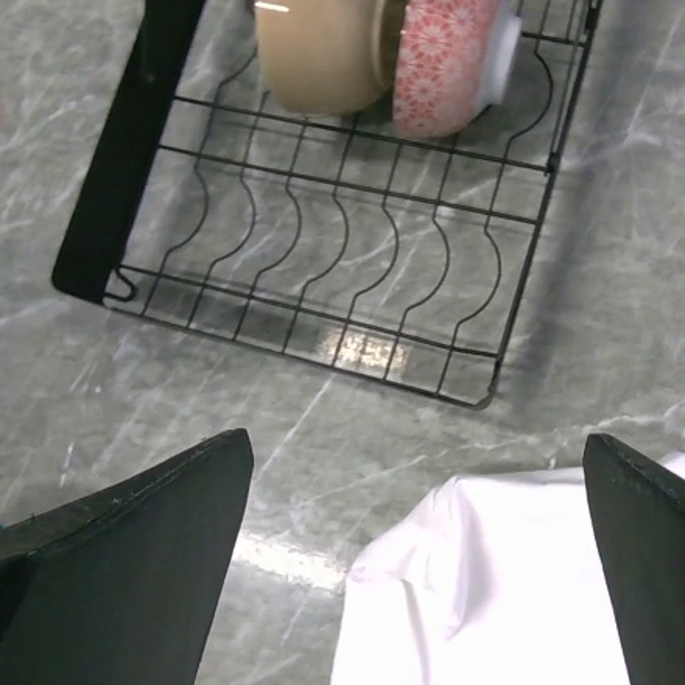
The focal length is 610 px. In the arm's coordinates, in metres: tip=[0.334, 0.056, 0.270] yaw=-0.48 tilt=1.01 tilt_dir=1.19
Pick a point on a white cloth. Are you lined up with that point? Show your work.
White cloth: pixel (480, 639)
Going straight down, the gripper lands at: (488, 450)
Offset right in the picture ≈ -0.005 m
Offset up in the picture ≈ -0.118 m
Picture right, in the arm's axes = (cos(yaw), sin(yaw)) = (cos(-0.48), sin(-0.48)) = (0.887, -0.462)
Picture up, in the arm's axes = (-sin(yaw), cos(yaw)) = (0.462, 0.887)
Move = offset right × picture right + offset up × picture up = -0.005 × (0.887, -0.462) + (-0.118) × (0.462, 0.887) = (-0.059, -0.102) m
Goal = tip + move = (0.334, 0.056) + (-0.059, -0.102) = (0.275, -0.046) m
Distance to move = √((-0.059)² + (-0.102)²) = 0.118 m
Lined up (within 0.02 m)? 0.118 ≥ 0.02, so no
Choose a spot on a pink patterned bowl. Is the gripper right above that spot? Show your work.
Pink patterned bowl: pixel (460, 42)
Going straight down, the gripper lands at: (488, 450)
Offset right in the picture ≈ -0.005 m
Offset up in the picture ≈ 0.214 m
Picture right, in the arm's axes = (cos(yaw), sin(yaw)) = (cos(-0.48), sin(-0.48)) = (0.887, -0.462)
Picture up, in the arm's axes = (-sin(yaw), cos(yaw)) = (0.462, 0.887)
Move = offset right × picture right + offset up × picture up = -0.005 × (0.887, -0.462) + 0.214 × (0.462, 0.887) = (0.094, 0.192) m
Goal = tip + move = (0.334, 0.056) + (0.094, 0.192) = (0.428, 0.248) m
Distance to move = √(0.094² + 0.192²) = 0.214 m
Lined up (within 0.02 m)? 0.214 ≥ 0.02, so no
